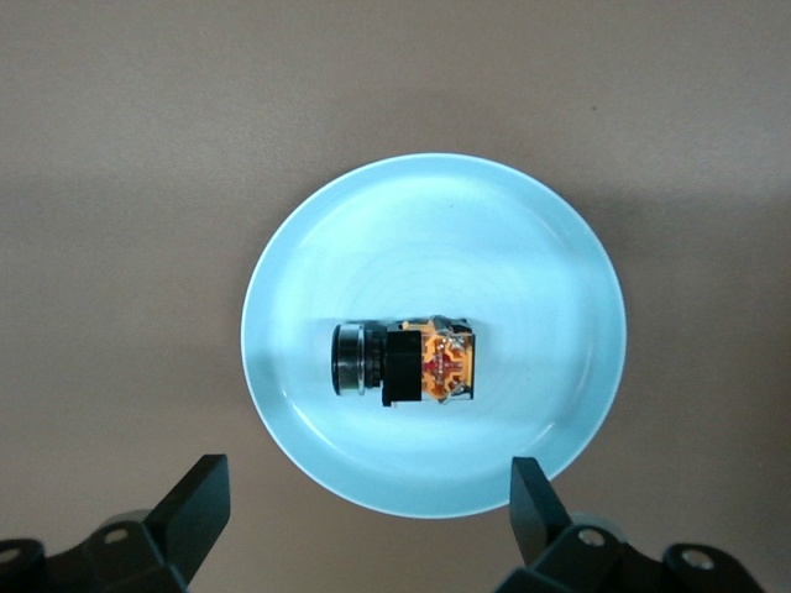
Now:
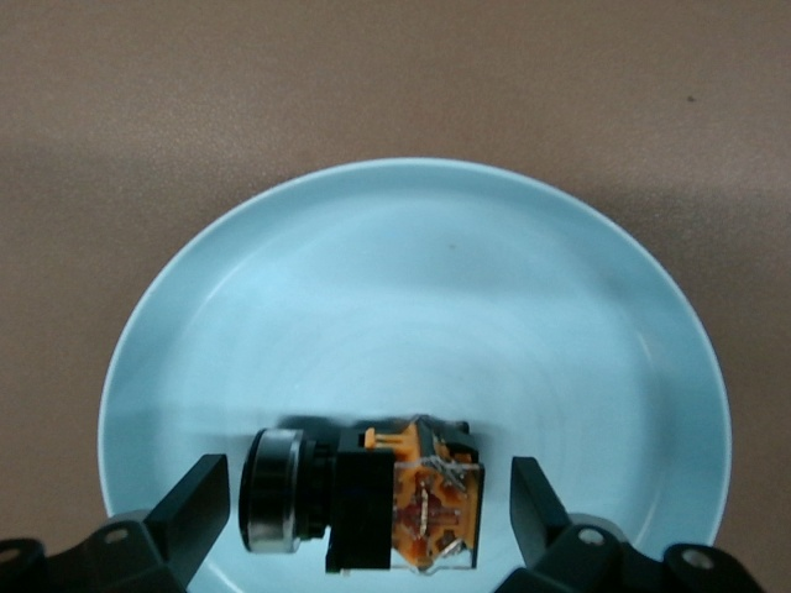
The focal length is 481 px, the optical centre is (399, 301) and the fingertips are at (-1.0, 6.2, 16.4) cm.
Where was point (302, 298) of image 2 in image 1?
[357, 244]
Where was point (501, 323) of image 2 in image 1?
[484, 254]
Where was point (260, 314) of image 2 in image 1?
[332, 255]
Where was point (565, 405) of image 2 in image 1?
[527, 305]
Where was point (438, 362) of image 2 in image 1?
[446, 280]
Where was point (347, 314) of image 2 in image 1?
[387, 252]
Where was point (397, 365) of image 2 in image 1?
[420, 282]
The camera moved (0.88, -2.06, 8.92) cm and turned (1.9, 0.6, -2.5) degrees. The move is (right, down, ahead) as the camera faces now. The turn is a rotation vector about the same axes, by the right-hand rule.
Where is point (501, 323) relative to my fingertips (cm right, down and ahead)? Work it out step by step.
Match in image 1: (484, 254)
Lens distortion: small
With the camera's turn undone = (484, 254) rotated by (-1.9, -0.6, 2.5) degrees = (480, 274)
Disparity in y = 274 - 323 = -49 px
Pixels from centre = 274 - 301 = -27 px
Depth = (focal length * move down - pixels from centre * move ahead) / disparity = (481 * (-2.06) - (-27) * 8.92) / (-49) = (-990.86 - (-240.84)) / (-49) = -750.02 / (-49) = 15.3 cm
Right of the camera = (x - centre x) * depth / focal length = (501 - 399) * 15.3 / 481 = 3.2 cm
Down from the camera = (y - centre y) * depth / focal length = (323 - 301) * 15.3 / 481 = 0.7 cm
Offset = (right, down, depth) - fingertips = (3.2, 0.7, 15.3) - (-1.0, 6.2, 16.4) = (4.2, -5.5, -1.1) cm
Would the fingertips close on that exact spot? no
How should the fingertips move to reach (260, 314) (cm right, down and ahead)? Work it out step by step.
Match in image 1: (332, 255)
Lens distortion: small
With the camera's turn undone = (332, 255) rotated by (-1.9, -0.6, 2.5) degrees = (329, 268)
Disparity in x = 329 - 260 = 69 px
Pixels from centre = 329 - 399 = -70 px
Depth = (focal length * move right - pixels from centre * move ahead) / disparity = (481 * 0.88 - (-70) * 8.92) / 69 = (423.28 - (-624.4)) / 69 = 1047.68 / 69 = 15.2 cm
Right of the camera = (x - centre x) * depth / focal length = (260 - 399) * 15.2 / 481 = -4.4 cm
Down from the camera = (y - centre y) * depth / focal length = (314 - 301) * 15.2 / 481 = 0.4 cm
Offset = (right, down, depth) - fingertips = (-4.4, 0.4, 15.2) - (-1.0, 6.2, 16.4) = (-3.4, -5.8, -1.2) cm
Would the fingertips close on that exact spot? no
